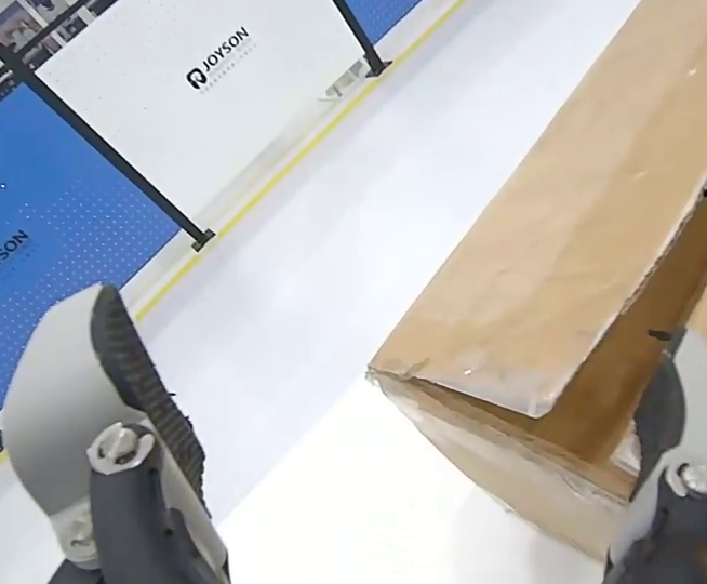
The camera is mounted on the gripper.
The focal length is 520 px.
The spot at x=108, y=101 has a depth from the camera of 2.46 metres.
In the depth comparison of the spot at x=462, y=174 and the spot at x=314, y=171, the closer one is the spot at x=462, y=174.
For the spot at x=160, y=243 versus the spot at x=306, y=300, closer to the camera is the spot at x=306, y=300.
